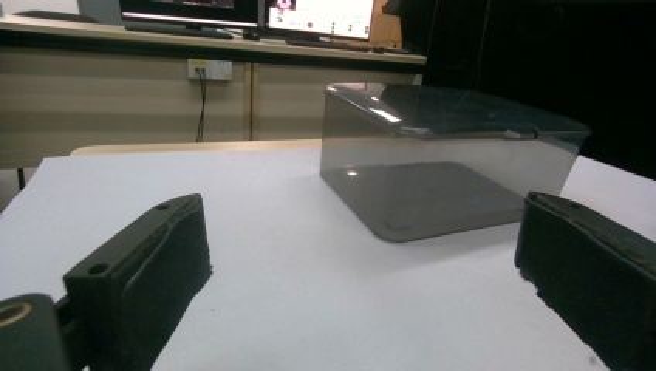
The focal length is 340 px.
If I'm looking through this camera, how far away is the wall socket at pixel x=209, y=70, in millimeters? 1354 mm
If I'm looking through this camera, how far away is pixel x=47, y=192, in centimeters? 30.4 cm
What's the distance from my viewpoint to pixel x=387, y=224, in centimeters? 28.3 cm
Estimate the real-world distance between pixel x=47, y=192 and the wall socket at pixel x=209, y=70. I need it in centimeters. 117.5 cm
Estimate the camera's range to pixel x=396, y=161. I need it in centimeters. 26.0 cm
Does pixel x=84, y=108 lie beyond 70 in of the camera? no
